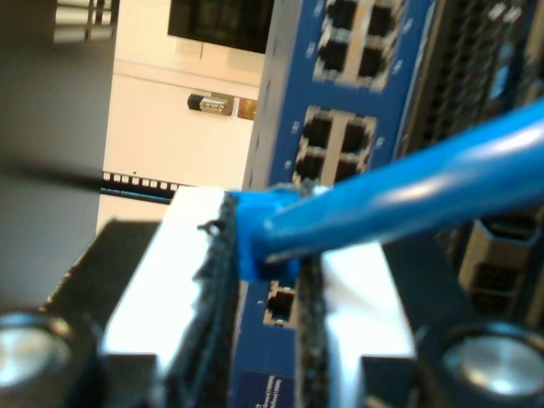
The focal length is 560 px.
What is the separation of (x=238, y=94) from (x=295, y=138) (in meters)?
3.389

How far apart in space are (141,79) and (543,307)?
3.427 meters

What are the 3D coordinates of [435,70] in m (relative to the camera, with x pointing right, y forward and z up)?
(0.061, 0.207, 0.050)

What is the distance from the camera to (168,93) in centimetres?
345.9

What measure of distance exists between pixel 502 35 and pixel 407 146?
51mm

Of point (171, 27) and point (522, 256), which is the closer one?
point (522, 256)

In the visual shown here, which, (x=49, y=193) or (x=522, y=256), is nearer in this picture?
(x=522, y=256)

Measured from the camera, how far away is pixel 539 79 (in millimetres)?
191

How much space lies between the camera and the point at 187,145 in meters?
3.469

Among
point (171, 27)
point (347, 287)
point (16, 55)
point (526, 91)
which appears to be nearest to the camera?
point (347, 287)

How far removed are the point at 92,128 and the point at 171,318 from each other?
53.6 centimetres

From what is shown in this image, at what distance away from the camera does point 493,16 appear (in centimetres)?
19.7

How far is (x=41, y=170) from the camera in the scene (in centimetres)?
44.6

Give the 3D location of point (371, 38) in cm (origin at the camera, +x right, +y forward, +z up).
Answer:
(3.7, 21.0, 6.2)

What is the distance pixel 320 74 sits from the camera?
0.703ft

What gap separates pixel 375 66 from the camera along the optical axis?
0.214 metres

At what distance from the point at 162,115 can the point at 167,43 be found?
43.3 cm

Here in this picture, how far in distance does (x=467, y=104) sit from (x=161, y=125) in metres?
3.351

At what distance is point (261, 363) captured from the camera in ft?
0.821

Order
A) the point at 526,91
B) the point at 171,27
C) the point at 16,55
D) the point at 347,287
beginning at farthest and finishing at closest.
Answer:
the point at 171,27, the point at 16,55, the point at 526,91, the point at 347,287

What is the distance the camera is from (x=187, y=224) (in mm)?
94

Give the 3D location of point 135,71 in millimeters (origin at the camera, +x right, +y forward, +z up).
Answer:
(-829, 3424, 808)

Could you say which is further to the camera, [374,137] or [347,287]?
[374,137]
